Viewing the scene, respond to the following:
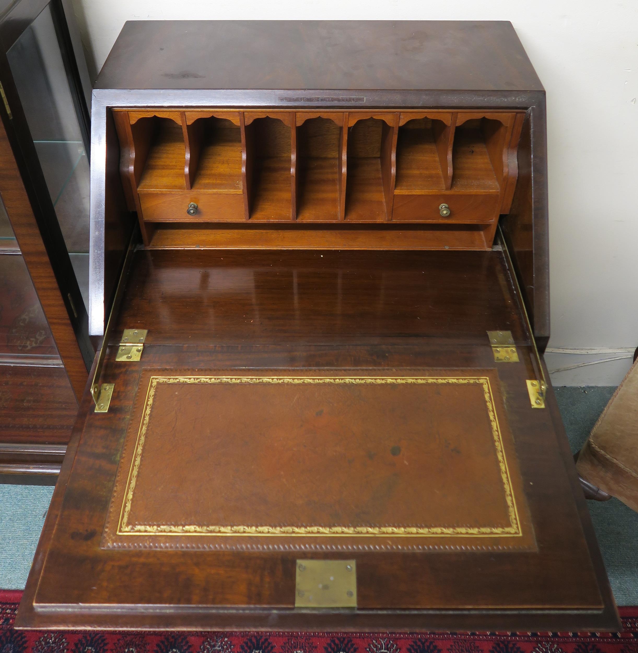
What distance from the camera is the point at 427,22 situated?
1429 mm

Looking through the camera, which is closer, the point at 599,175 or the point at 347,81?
the point at 347,81

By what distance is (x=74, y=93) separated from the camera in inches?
57.7

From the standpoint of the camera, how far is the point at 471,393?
1125mm

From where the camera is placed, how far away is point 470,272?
1.34 meters

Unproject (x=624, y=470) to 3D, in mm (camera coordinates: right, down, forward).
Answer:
(824, 388, 1547)

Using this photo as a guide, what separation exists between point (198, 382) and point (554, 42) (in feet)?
4.06

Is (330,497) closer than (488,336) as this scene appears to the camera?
Yes

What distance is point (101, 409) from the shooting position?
1.10 m

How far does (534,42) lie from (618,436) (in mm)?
1062

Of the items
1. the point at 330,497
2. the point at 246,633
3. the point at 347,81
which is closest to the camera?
the point at 330,497

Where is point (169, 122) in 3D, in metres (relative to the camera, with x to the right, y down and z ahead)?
(-0.37, -0.50, 1.41)

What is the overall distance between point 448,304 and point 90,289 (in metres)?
0.76

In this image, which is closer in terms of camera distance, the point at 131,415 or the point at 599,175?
the point at 131,415

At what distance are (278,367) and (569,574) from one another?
2.05ft

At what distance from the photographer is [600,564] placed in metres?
0.95

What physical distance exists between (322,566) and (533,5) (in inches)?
54.7

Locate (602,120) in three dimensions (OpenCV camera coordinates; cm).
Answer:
(79, -58, 161)

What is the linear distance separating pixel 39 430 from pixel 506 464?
4.80 feet

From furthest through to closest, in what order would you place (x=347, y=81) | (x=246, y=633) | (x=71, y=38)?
(x=246, y=633), (x=71, y=38), (x=347, y=81)

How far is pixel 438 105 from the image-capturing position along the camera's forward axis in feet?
3.84

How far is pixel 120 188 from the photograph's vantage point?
126cm

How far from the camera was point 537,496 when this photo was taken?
100 centimetres
